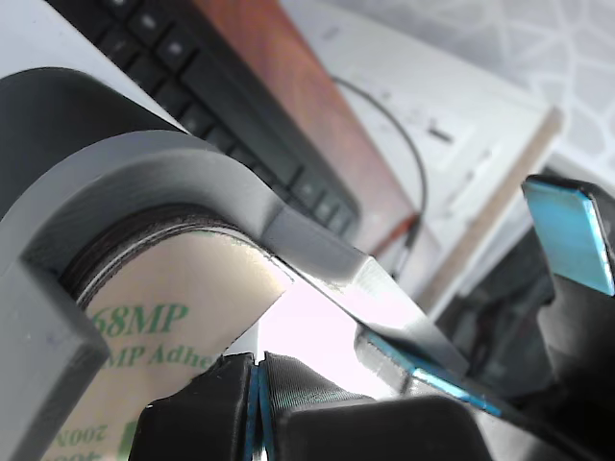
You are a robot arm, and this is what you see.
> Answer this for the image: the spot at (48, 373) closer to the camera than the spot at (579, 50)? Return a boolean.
True
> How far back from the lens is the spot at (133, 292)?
About 9.9 centimeters
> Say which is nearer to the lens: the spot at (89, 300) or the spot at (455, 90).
The spot at (89, 300)
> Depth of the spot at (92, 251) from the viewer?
About 9.7 centimeters
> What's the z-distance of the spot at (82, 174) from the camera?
About 9.4 centimeters
